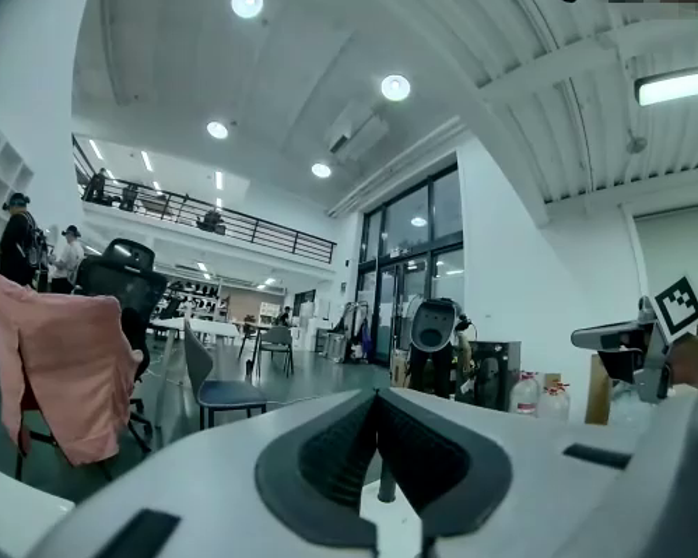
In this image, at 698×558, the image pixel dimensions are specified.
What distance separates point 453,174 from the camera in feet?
13.06

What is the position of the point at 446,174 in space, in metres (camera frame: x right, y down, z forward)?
(2.129, -2.369, 4.132)

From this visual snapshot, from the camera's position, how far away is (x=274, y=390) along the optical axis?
2312 millimetres

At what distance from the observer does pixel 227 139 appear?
4.99 meters

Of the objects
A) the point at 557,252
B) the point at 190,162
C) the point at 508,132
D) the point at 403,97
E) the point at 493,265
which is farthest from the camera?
the point at 190,162

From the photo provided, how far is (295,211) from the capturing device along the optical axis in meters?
6.57

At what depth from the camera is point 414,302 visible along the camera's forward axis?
13.415 feet

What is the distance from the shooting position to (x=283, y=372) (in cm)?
323.0

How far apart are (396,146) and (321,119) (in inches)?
79.35

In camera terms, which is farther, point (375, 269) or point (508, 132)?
point (375, 269)

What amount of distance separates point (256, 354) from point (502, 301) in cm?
360.2

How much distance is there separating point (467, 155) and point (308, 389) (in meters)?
4.74

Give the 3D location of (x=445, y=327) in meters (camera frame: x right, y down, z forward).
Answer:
(0.741, 0.378, 1.495)

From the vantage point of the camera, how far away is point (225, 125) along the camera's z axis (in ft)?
15.10

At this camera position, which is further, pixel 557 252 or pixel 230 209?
pixel 230 209

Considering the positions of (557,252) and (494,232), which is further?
(494,232)

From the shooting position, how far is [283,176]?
6132 mm

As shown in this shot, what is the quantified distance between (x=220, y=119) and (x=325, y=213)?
13.790 ft

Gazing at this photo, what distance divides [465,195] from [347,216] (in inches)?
165.40

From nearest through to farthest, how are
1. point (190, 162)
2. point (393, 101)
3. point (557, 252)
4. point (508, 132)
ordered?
1. point (508, 132)
2. point (557, 252)
3. point (393, 101)
4. point (190, 162)

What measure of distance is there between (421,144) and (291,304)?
5.79 metres

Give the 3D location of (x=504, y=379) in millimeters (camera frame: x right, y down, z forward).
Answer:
(1477, 971, 1584)

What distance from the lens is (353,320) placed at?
5222mm
